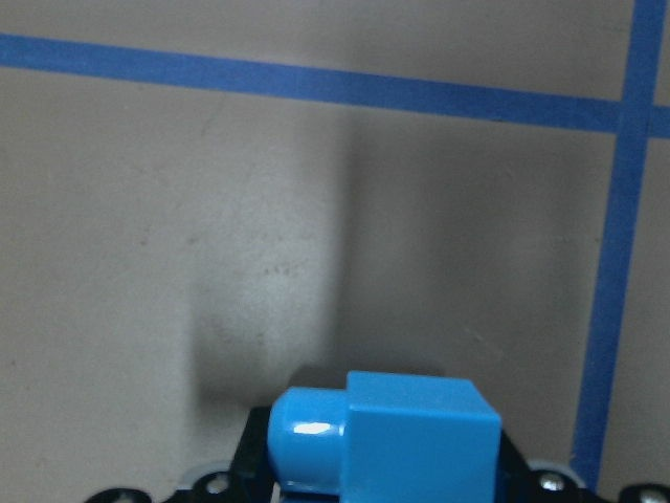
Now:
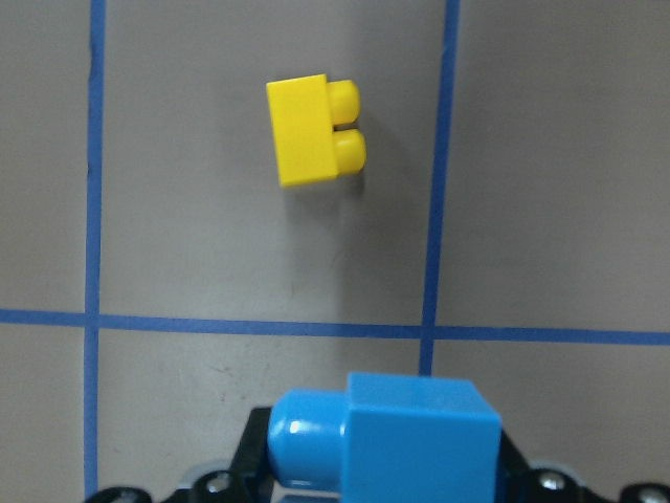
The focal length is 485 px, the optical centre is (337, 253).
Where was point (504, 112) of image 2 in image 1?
out of view
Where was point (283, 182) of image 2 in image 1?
out of view
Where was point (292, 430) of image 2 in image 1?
moved
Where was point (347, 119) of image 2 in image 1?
out of view
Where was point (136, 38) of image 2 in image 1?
out of view
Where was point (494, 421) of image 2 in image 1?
on the gripper
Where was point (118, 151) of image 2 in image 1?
out of view
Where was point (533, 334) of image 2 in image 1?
out of view
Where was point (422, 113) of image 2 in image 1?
out of view
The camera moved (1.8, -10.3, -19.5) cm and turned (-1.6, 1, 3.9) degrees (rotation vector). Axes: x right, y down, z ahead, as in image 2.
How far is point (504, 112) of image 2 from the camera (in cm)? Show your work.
Same point in image 1: out of view, so can't triangulate
Depth by eye ≈ 33.5 cm
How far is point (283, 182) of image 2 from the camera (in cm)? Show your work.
Same point in image 1: out of view, so can't triangulate
Depth by eye ≈ 30.4 cm
